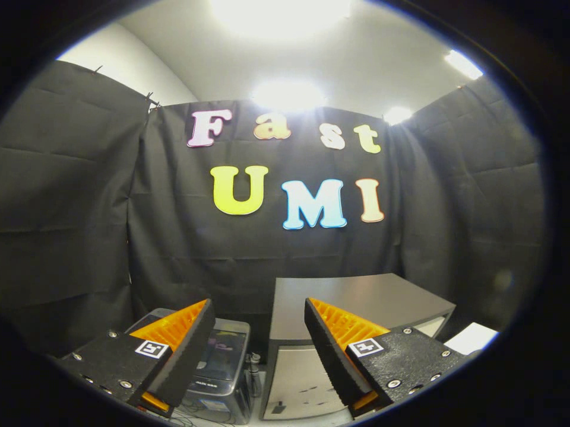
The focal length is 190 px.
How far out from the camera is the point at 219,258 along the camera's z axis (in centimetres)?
97.2

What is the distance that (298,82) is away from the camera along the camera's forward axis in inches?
76.81

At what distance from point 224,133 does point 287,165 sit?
1.488ft

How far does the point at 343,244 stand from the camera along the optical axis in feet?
3.433

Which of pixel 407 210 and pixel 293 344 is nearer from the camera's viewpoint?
pixel 293 344

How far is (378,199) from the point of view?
1088 millimetres

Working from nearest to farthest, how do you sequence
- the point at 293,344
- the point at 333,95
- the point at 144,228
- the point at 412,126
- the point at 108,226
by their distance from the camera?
1. the point at 293,344
2. the point at 108,226
3. the point at 144,228
4. the point at 412,126
5. the point at 333,95

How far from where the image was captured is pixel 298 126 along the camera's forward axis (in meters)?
1.143

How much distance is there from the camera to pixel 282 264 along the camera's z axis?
102.2 cm

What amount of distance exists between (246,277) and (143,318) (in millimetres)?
616

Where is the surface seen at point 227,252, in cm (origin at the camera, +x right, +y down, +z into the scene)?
(-30.7, 24.2, 98.7)

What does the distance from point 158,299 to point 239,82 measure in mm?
2727

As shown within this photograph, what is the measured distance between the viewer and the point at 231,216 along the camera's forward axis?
40.44 inches

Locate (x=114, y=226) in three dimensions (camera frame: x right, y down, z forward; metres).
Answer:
(-0.839, 0.065, 0.687)

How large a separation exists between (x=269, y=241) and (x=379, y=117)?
149.5 centimetres

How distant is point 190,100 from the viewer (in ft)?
6.133
